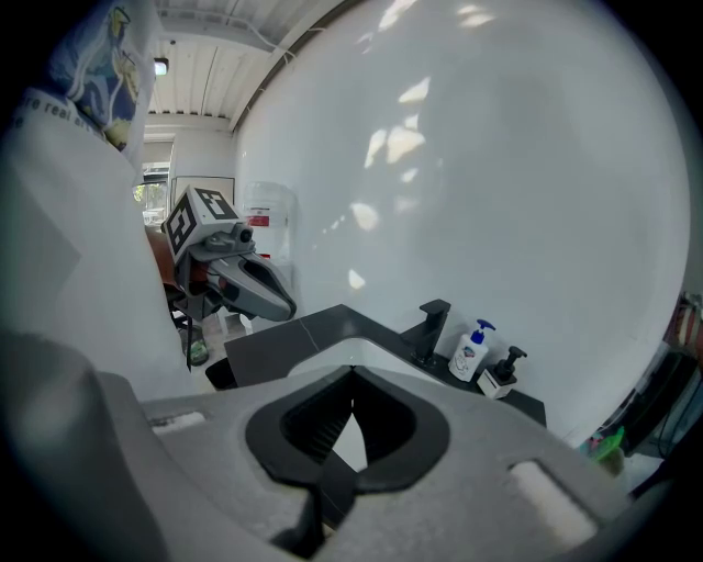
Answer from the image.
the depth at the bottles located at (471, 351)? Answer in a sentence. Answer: That's 341 millimetres.
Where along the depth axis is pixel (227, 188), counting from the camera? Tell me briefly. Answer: About 2225 millimetres from the camera.
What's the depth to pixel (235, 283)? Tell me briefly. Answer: Roughly 148 millimetres from the viewpoint.
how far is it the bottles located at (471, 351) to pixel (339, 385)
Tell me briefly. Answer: 415 millimetres
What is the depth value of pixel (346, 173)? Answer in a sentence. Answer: The camera is 611 millimetres from pixel (346, 173).
